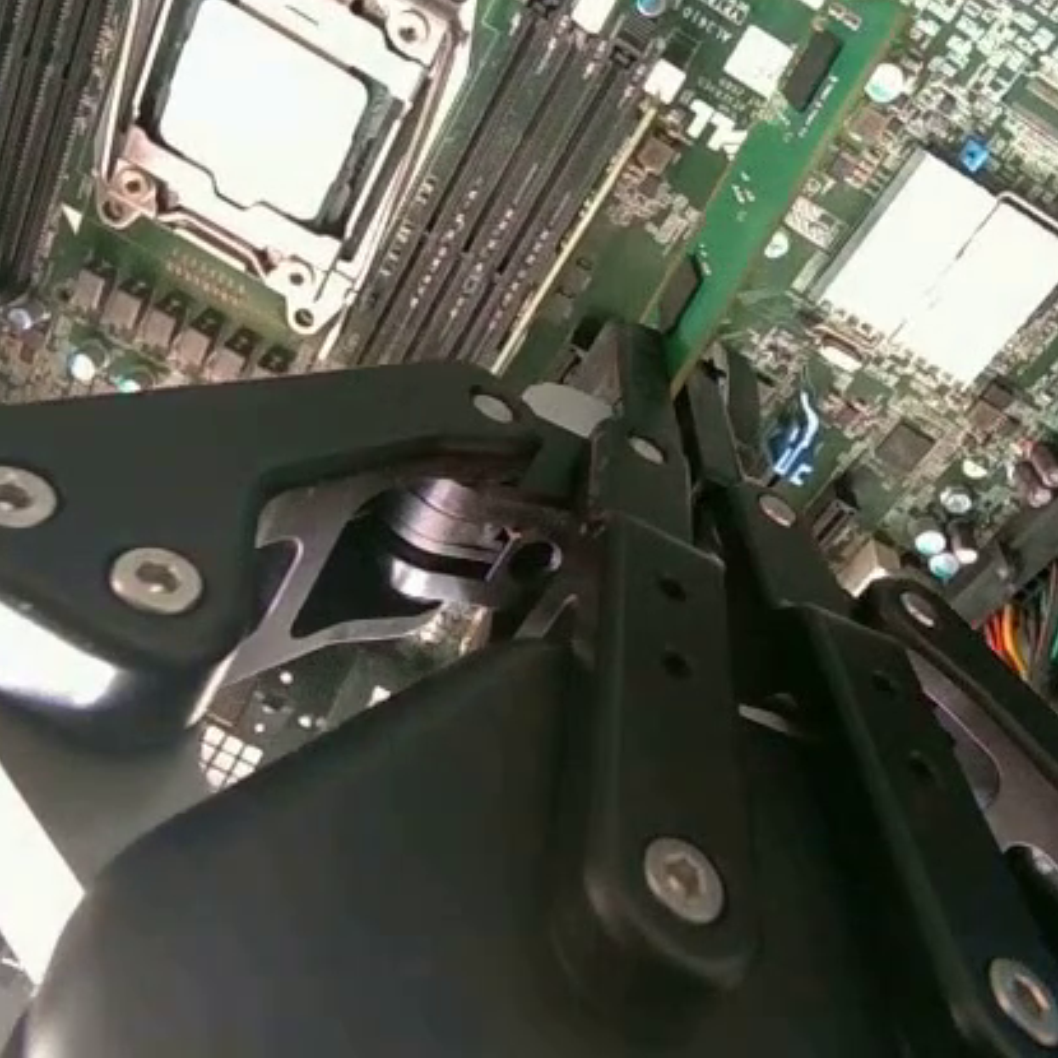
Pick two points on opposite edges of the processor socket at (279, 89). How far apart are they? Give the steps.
Actual size ≈ 7.7 cm
Edge pixels: (130, 9), (424, 167)
Size in the image = sqrt((424 - 130)^2 + (167 - 9)^2) = 334 px
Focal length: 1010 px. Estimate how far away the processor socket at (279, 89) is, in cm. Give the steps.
Distance = focal length * actual size / size in the image = 1010 * 7.7 / 334 = 23.3 cm
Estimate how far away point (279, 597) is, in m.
0.10
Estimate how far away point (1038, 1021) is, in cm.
6.5
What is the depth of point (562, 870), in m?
0.07
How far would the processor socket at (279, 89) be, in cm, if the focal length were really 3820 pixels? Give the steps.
Distance = focal length * actual size / size in the image = 3820 * 7.7 / 334 = 88.1 cm
